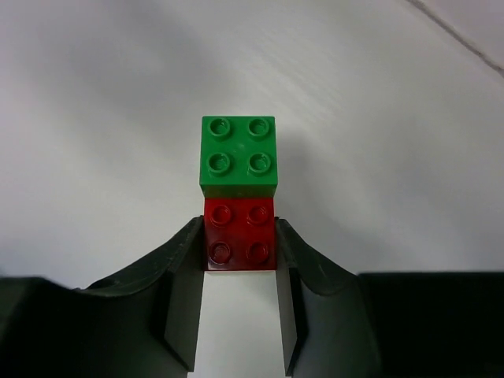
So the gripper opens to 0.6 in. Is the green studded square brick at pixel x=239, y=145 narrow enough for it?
no

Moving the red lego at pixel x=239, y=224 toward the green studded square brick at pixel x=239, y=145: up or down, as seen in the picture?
up

